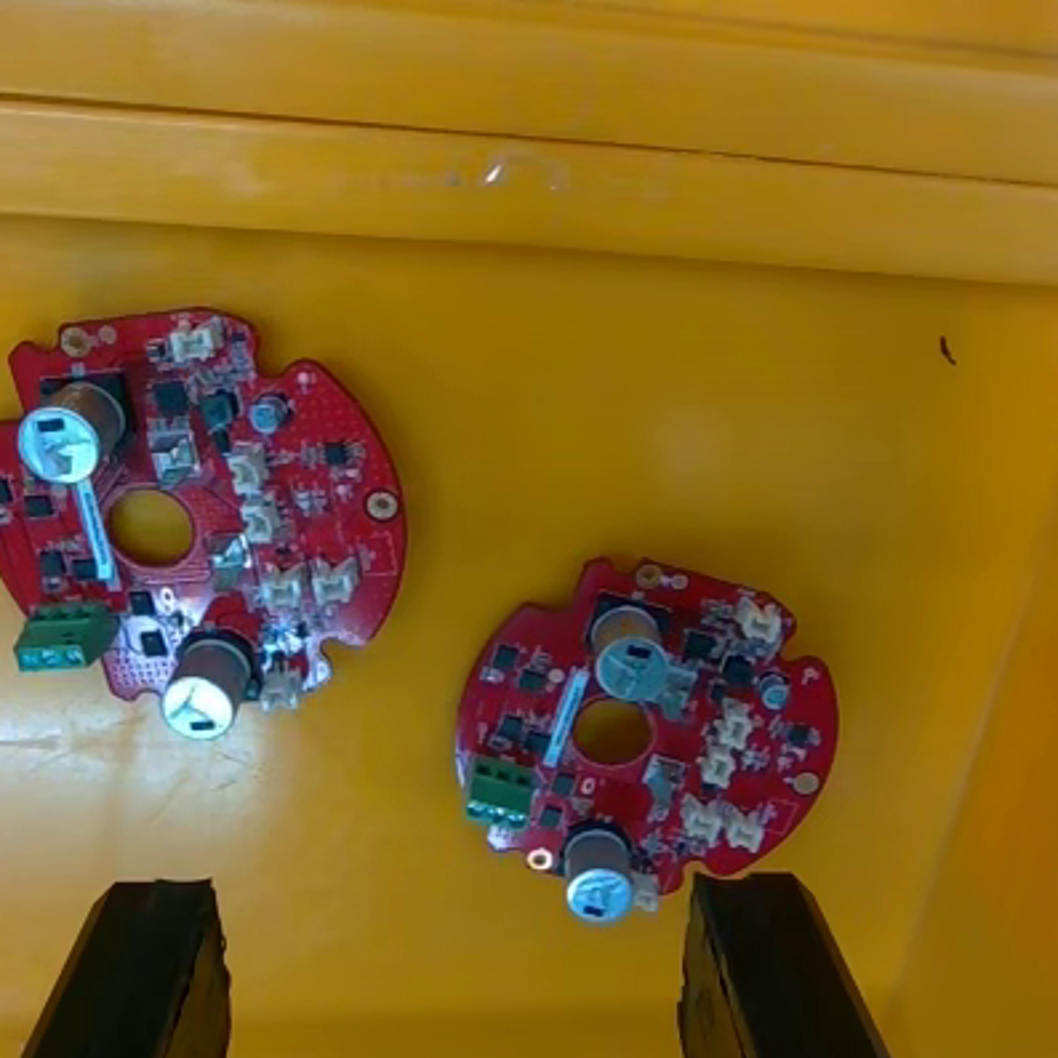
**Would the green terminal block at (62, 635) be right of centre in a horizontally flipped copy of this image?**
yes

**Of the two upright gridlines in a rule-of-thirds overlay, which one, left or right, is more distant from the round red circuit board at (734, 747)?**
left

